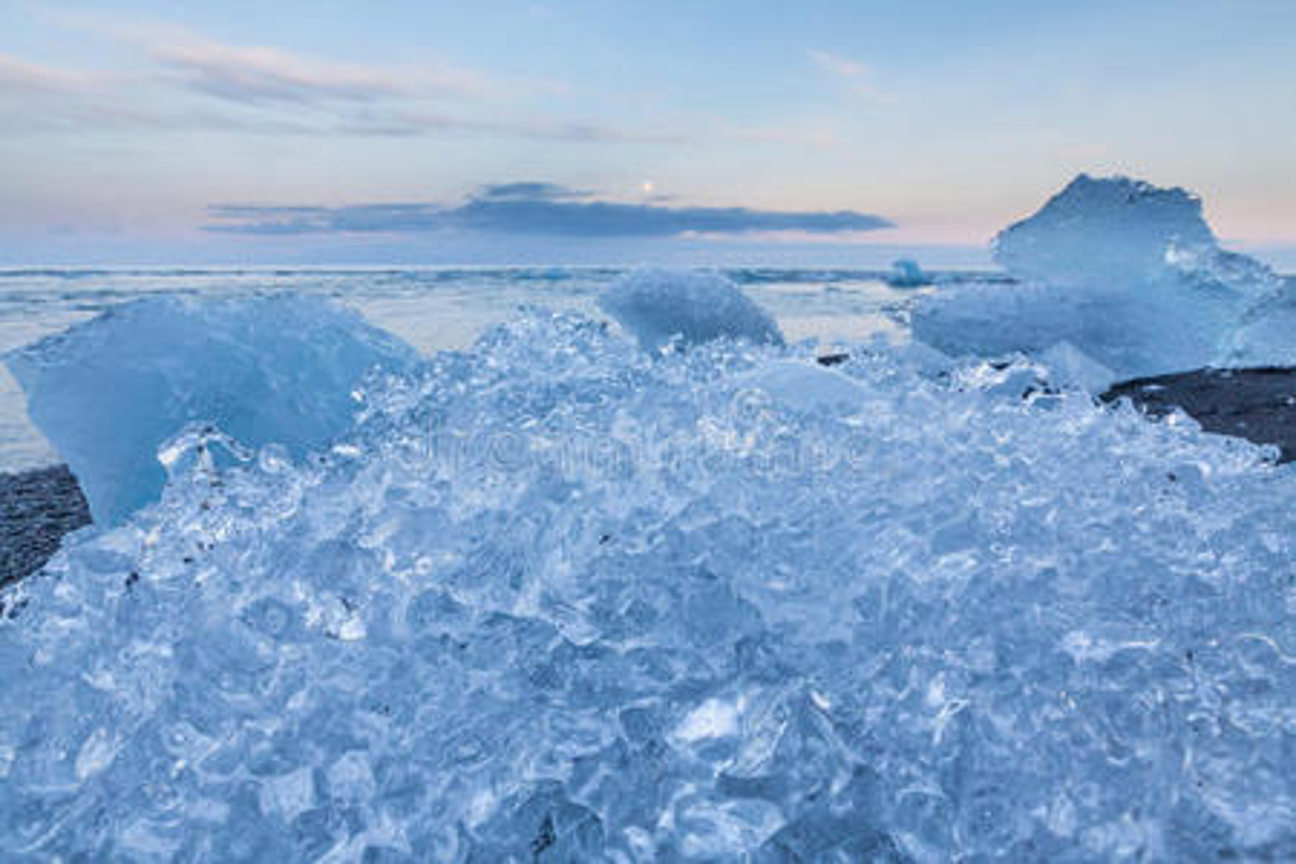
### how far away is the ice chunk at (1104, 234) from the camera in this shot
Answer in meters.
4.039

